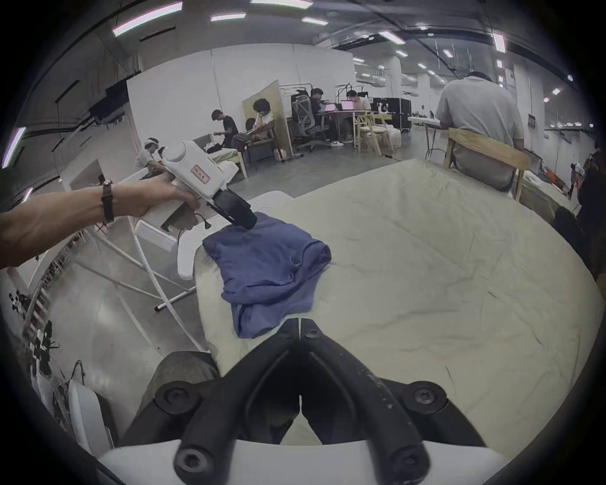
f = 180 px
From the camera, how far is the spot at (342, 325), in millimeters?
about 242 mm

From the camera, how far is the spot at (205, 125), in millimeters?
about 2904 mm

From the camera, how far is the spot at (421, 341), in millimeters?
about 194 mm

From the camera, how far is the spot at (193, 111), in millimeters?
about 2599 mm

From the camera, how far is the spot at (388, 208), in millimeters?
about 444 mm

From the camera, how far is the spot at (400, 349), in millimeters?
about 195 mm

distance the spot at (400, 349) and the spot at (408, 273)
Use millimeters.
about 140 mm

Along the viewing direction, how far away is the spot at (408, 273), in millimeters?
about 285 mm

